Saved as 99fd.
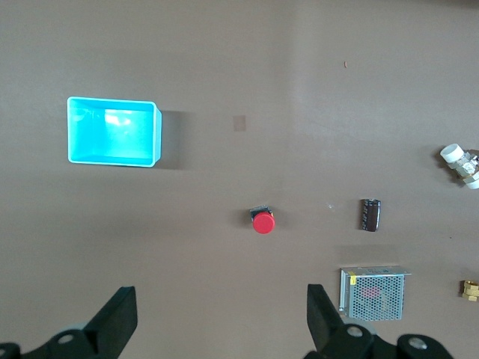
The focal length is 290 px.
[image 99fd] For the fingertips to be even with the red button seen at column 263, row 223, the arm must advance 0.34 meters.
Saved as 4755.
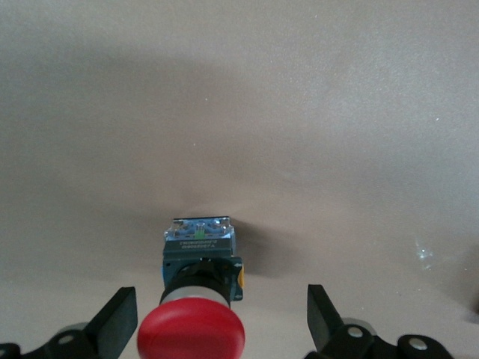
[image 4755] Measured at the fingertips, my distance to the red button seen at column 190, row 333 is 0.07 meters.
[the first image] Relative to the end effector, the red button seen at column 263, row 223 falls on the right.
